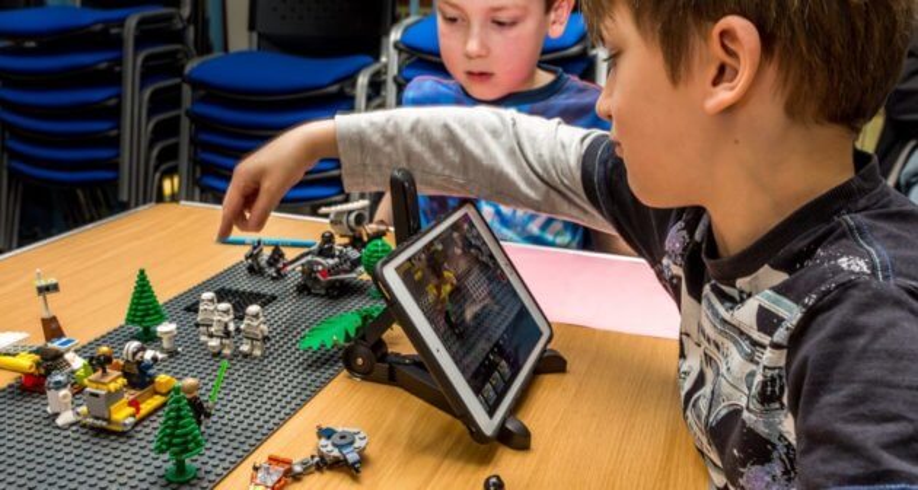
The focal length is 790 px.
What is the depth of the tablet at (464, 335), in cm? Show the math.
Edge pixels: (399, 245), (508, 417)
Actual size ≈ 18.5 cm
Size in pixels = √((508 - 399)² + (417 - 245)²) = 204 px
Depth = focal length × actual size / size in pixels = 790 × 18.5 / 204 = 71.6 cm
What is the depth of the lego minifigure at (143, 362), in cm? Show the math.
Edge pixels: (139, 340), (139, 390)
Actual size ≈ 4.4 cm
Size in pixels = 390 - 340 = 50 px
Depth = focal length × actual size / size in pixels = 790 × 4.4 / 50 = 69.5 cm
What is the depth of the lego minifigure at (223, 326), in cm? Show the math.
Edge pixels: (226, 302), (219, 355)
Actual size ≈ 5.4 cm
Size in pixels = √((226 - 219)² + (355 - 302)²) = 53 px
Depth = focal length × actual size / size in pixels = 790 × 5.4 / 53 = 80.5 cm
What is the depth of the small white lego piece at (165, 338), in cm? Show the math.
Edge pixels: (166, 321), (167, 355)
Actual size ≈ 3.4 cm
Size in pixels = √((167 - 166)² + (355 - 321)²) = 34 px
Depth = focal length × actual size / size in pixels = 790 × 3.4 / 34 = 79.0 cm
